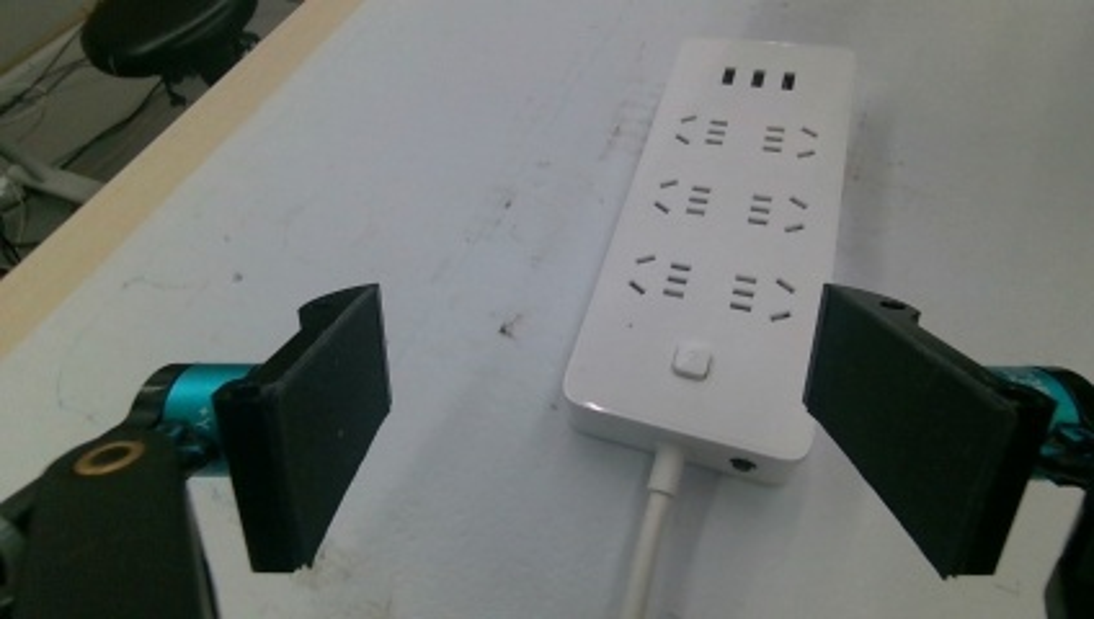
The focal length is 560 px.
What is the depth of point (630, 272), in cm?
22.5
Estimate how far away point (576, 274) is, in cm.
26.5
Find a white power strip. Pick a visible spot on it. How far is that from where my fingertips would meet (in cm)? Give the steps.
Where the fingertips would meet: at (595, 346), depth: about 11.4 cm
White power strip: at (690, 362), depth: about 19.8 cm
Ahead = object depth - fingertip depth = 19.8 - 11.4 = 8.4 cm
Right of the fingertips: about 4.1 cm
Down from the fingertips: about 1.1 cm
Straight-line distance = sqrt(ahead^2 + right^2 + down^2) = sqrt(8.4^2 + 4.1^2 + 1.1^2) = 9.4 cm
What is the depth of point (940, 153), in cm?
27.4
